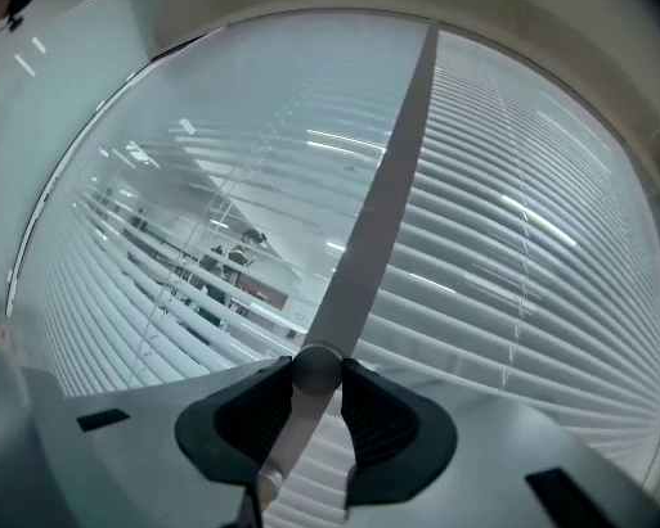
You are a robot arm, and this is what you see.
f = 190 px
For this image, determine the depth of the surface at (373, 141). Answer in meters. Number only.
0.187

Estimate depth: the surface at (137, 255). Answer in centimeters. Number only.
17.2

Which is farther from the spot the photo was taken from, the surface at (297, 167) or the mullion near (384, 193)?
surface at (297, 167)

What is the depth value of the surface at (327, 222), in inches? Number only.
6.5

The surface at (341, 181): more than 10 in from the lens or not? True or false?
false

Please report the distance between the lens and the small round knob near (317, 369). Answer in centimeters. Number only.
11.2

